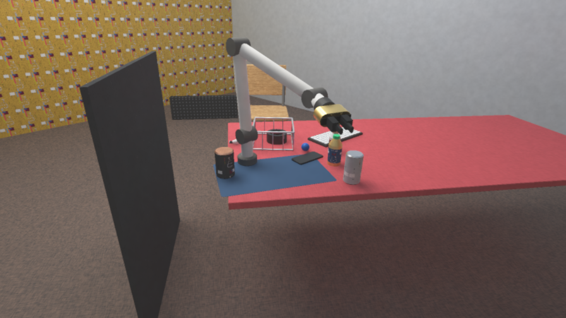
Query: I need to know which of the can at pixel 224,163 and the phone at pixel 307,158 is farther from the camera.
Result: phone
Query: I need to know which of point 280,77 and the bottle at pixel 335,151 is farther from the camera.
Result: bottle at pixel 335,151
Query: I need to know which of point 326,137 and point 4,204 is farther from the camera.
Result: point 4,204
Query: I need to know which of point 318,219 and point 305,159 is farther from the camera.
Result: point 318,219
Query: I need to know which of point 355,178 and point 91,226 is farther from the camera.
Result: point 91,226
